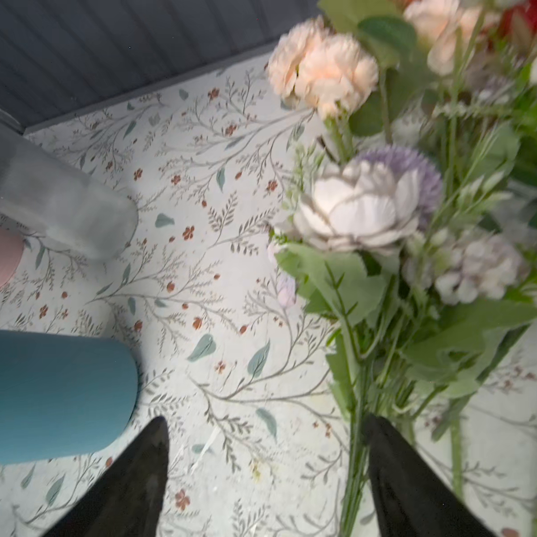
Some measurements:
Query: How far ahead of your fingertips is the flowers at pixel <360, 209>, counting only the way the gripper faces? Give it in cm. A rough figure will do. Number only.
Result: 6
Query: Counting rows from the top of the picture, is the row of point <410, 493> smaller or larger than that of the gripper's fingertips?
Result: larger
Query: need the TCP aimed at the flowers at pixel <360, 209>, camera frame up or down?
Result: up
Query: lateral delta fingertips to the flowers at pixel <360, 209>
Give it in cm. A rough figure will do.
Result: right: 4
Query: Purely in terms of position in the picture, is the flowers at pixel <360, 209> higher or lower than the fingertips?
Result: higher
